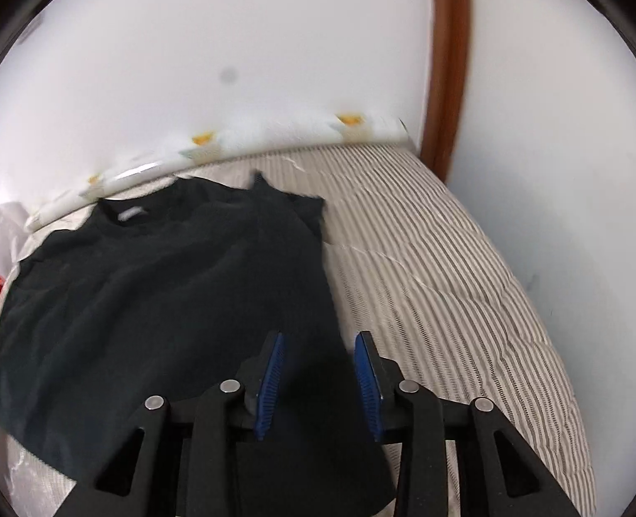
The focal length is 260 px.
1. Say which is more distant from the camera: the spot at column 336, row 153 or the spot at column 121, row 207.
the spot at column 336, row 153
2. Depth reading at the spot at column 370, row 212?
27.4 cm
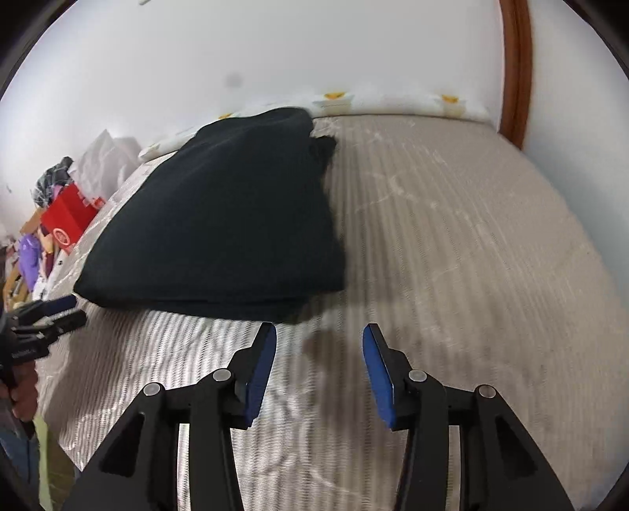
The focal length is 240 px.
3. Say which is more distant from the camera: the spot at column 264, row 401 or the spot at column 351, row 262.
the spot at column 351, row 262
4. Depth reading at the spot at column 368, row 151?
30.0 cm
